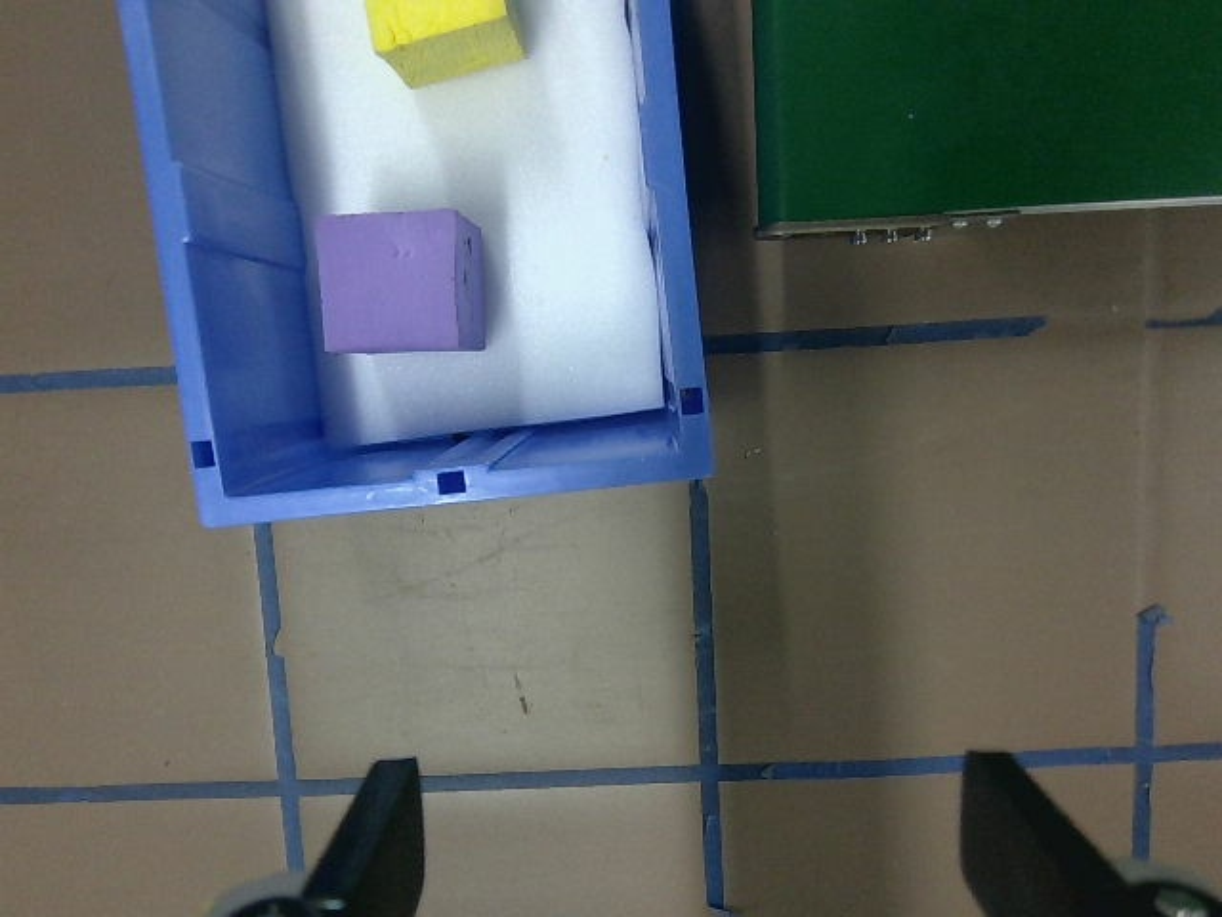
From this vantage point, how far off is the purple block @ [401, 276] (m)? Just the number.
0.379
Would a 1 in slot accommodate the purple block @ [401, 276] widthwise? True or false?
False.
